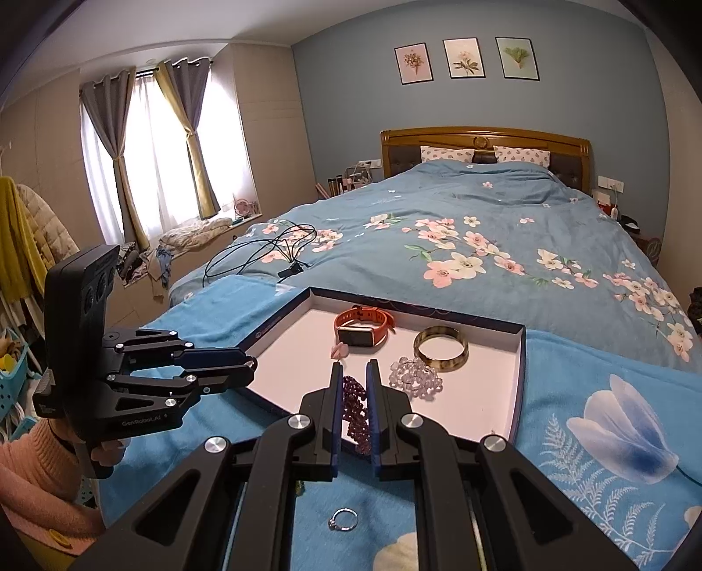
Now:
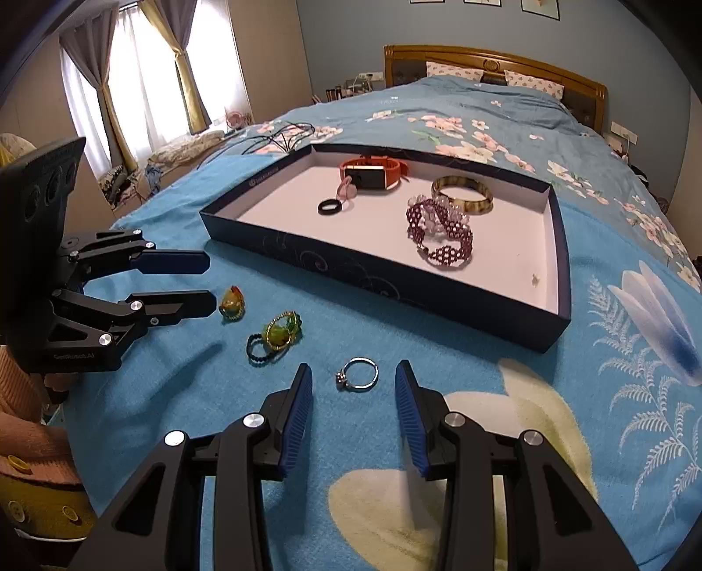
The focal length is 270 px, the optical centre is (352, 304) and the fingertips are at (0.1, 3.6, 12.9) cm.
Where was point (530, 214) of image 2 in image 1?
[502, 356]
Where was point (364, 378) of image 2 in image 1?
[347, 523]
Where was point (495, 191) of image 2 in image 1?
[471, 337]
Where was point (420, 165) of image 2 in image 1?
[406, 316]
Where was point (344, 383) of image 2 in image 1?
[334, 526]
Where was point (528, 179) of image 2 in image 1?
[502, 323]
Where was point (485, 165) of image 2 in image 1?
[463, 313]
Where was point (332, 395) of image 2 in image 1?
[326, 532]
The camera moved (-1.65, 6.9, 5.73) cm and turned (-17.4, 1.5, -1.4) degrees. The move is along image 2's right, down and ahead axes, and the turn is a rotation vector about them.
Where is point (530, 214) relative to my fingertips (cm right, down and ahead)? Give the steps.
Same point in image 1: (502, 356)
Lens distortion: too large to triangulate
Depth: about 21.1 cm
Right of the camera: about 17.4 cm
Down from the camera: about -8.8 cm
Offset = (right, down, depth) - fingertips = (17.4, -8.8, 21.1) - (0.1, 3.6, 12.9) = (17.3, -12.4, 8.2) cm
Between the fingers? no
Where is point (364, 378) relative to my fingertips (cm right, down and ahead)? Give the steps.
Same point in image 1: (347, 523)
Lens distortion: too large to triangulate
Depth: about 13.2 cm
Right of the camera = (x - centre x) * depth / focal length = (364 - 352) * 13.2 / 270 = 0.6 cm
Down from the camera = (y - centre y) * depth / focal length = (378 - 304) * 13.2 / 270 = 3.6 cm
Offset = (right, down, depth) - fingertips = (0.6, 3.6, 13.2) - (0.1, 3.6, 12.9) = (0.5, 0.0, 0.3) cm
Between the fingers? yes
